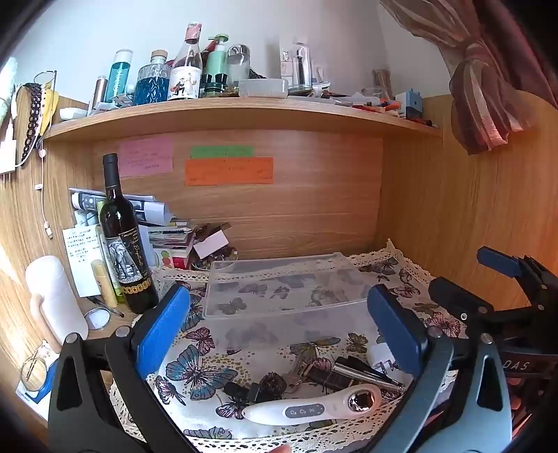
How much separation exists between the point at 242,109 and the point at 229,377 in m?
0.359

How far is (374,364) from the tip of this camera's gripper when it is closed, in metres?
0.209

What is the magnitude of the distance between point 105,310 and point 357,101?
2.031 ft

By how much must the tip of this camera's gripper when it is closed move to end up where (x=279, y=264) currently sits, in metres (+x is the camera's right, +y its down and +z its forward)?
(0.000, 0.046, 0.303)

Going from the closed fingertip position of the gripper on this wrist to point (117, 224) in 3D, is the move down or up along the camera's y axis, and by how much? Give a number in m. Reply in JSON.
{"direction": "up", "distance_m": 0.035}

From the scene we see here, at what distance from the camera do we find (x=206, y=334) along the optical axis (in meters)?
0.291

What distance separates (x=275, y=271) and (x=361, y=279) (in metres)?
0.198

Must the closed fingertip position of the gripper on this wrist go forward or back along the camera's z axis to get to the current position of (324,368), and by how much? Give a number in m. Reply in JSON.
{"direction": "forward", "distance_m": 0.110}

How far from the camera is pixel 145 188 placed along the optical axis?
1.430ft

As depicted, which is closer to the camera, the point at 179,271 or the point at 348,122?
the point at 348,122

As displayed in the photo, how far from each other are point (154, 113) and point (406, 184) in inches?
21.39

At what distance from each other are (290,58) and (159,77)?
0.979 feet

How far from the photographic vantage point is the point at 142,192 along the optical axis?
1.431 feet

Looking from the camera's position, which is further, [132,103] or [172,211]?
[172,211]

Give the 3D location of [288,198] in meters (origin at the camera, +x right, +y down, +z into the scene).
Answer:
(0.021, -0.065, 0.526)

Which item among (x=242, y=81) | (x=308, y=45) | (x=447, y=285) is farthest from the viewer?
(x=308, y=45)

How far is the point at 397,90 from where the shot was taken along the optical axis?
470 mm

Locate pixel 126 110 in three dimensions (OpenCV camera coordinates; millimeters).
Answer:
(-208, -155, 205)

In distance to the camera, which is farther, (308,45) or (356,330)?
(308,45)

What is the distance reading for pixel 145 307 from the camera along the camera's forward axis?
0.324 meters

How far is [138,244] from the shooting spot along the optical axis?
0.310 metres

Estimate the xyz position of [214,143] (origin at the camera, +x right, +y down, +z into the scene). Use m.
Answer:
(-0.147, -0.185, 0.445)

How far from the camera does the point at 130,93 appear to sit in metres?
0.307

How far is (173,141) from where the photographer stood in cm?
42.0

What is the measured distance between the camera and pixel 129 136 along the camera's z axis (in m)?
0.375

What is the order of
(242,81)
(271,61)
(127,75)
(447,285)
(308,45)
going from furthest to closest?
(271,61), (308,45), (127,75), (242,81), (447,285)

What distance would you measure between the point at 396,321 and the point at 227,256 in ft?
1.394
